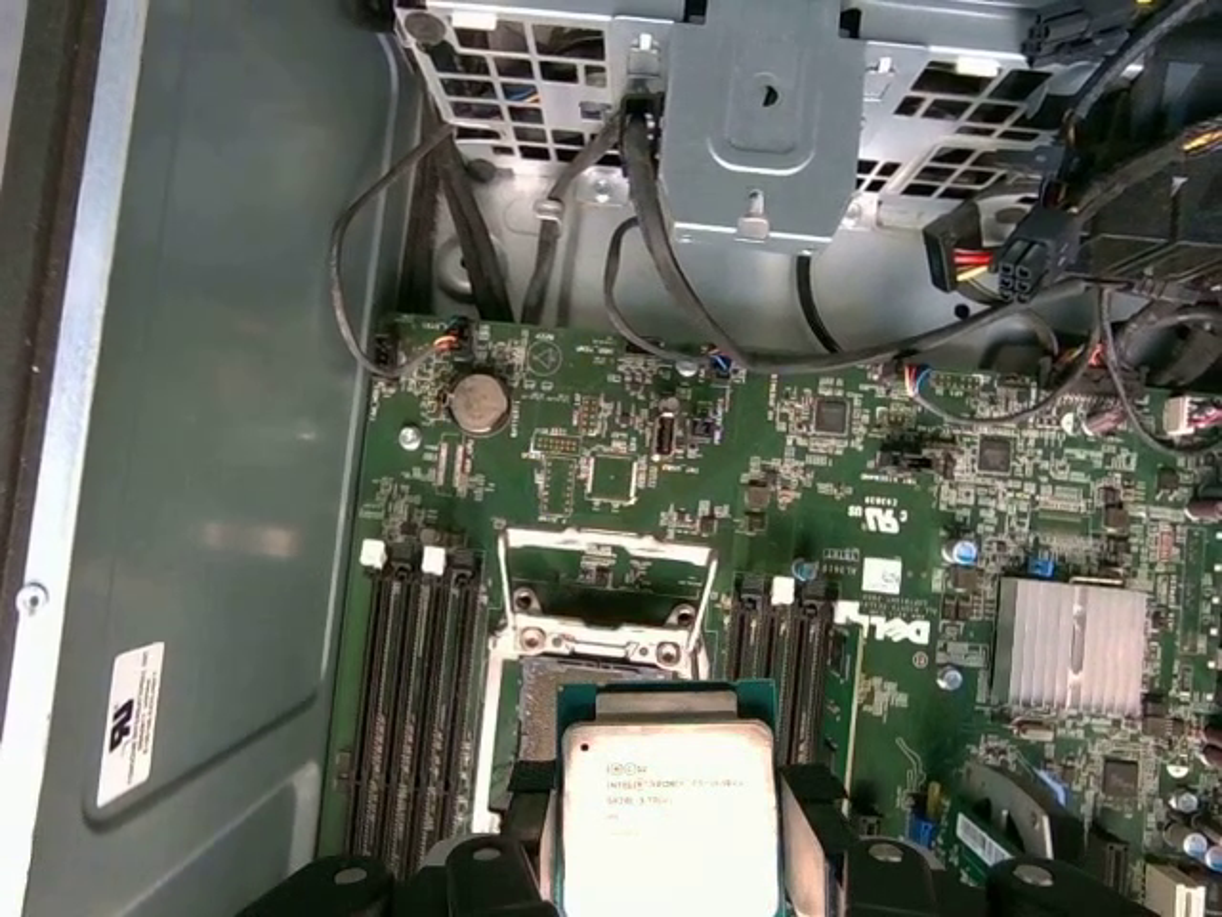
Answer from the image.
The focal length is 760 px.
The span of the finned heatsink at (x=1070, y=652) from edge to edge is 4.6 cm.
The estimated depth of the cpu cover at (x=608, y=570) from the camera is 26.2 cm.
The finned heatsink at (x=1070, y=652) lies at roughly 24.7 cm from the camera.
